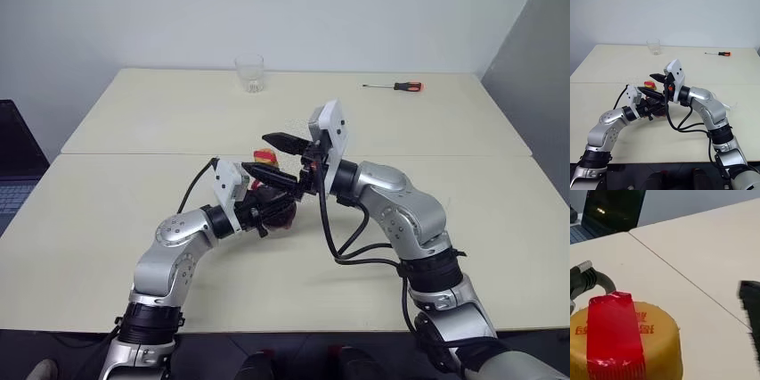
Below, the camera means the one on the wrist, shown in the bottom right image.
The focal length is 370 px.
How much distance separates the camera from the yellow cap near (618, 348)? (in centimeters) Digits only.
8
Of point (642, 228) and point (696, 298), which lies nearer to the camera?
point (696, 298)
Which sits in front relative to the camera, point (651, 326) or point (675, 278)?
point (651, 326)
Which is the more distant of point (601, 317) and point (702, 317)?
point (702, 317)
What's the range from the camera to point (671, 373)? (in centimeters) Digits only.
8
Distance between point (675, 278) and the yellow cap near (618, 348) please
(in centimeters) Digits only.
44
